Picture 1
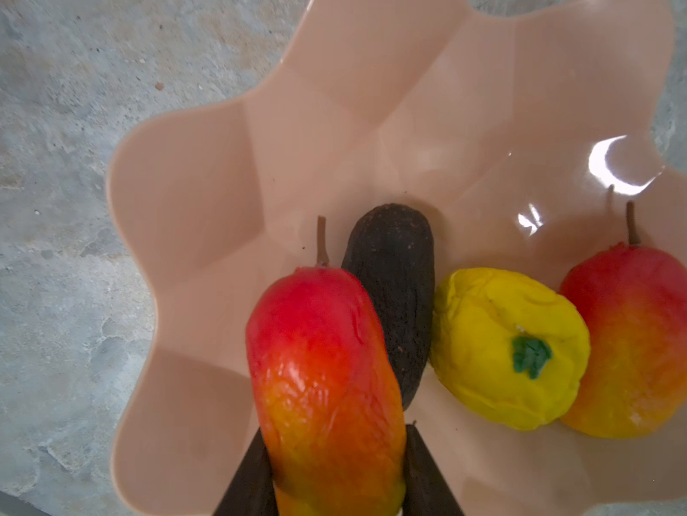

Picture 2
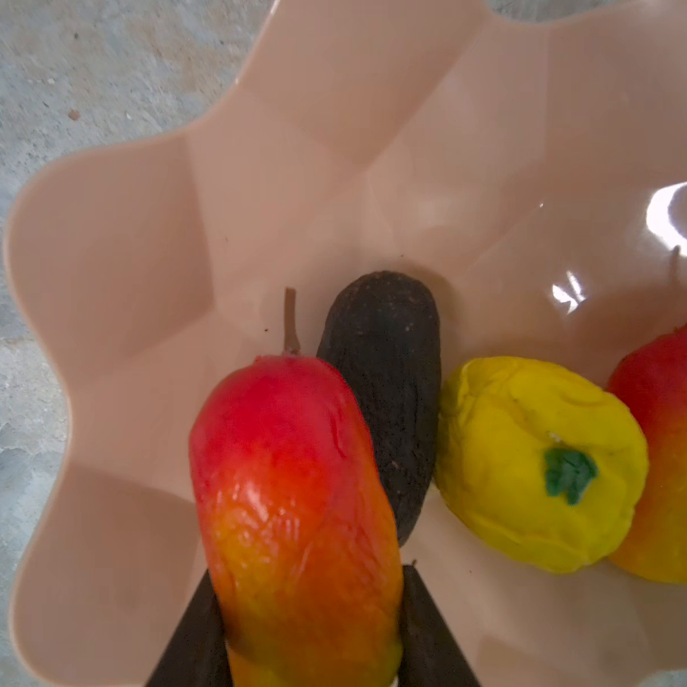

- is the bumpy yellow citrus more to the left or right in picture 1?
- Right.
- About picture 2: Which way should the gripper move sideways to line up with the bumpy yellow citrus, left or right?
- Right.
